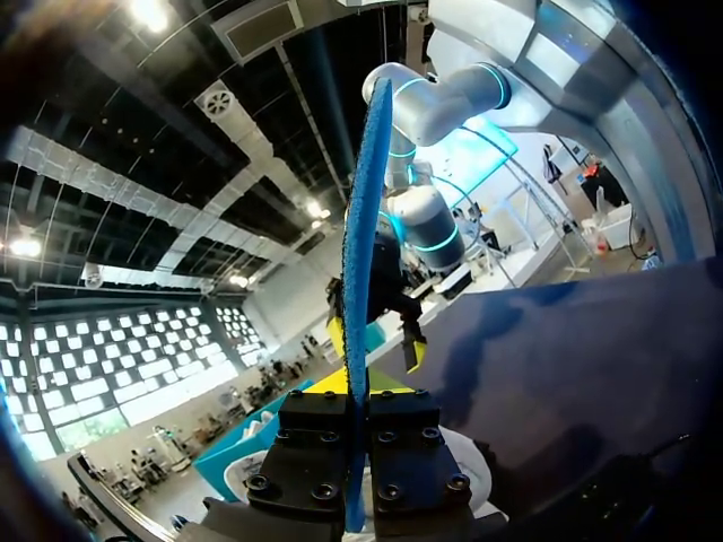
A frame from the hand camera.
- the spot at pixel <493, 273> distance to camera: 3.19 metres
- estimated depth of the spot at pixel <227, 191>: 5.27 metres
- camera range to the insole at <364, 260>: 0.07 metres
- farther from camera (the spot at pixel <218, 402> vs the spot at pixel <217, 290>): The spot at pixel <217, 290>
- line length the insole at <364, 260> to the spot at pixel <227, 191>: 6.62 metres
